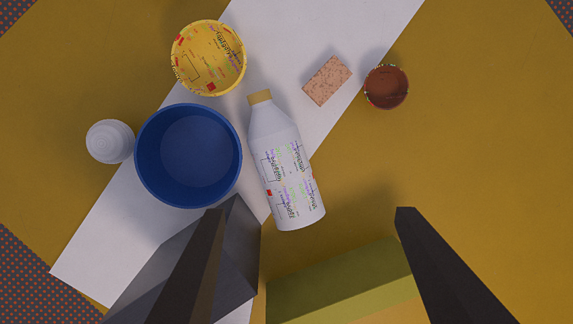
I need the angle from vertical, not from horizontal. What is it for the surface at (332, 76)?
90 deg.

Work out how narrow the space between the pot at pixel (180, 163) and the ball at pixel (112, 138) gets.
1.2 centimetres.

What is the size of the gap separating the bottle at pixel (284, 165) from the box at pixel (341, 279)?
8.0 centimetres.

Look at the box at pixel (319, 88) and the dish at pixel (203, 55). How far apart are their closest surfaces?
7.5 centimetres.

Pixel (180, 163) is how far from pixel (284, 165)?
15.0 centimetres.

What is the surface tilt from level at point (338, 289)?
90 deg.

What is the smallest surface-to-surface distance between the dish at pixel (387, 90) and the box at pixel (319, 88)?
1.7 centimetres.

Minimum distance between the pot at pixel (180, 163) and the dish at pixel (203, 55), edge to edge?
1.2 centimetres.

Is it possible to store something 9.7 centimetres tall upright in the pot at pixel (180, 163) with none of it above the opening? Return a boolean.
False

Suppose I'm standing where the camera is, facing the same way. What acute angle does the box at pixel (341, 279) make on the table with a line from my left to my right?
21 deg.

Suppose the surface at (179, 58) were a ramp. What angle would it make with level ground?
82 deg.

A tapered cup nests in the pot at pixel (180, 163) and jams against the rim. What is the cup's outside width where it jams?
12.1 centimetres.

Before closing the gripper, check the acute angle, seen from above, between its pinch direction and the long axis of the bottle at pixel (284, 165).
72 deg.

